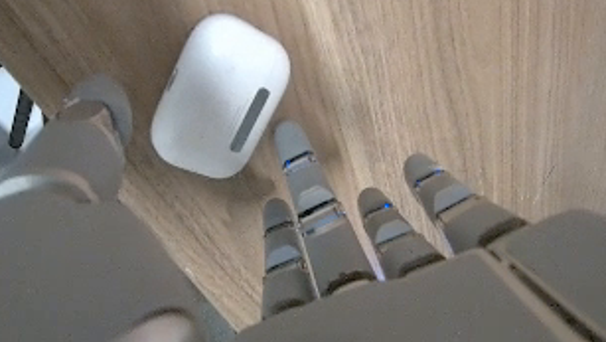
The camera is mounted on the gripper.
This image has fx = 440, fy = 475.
How long is the case physically (inches)?
around 2.3 in

check: width of the case < 0.71 in? True or false?
false

Report the depth value at the case. Give it in inches.
The camera is 6.6 in from the case.

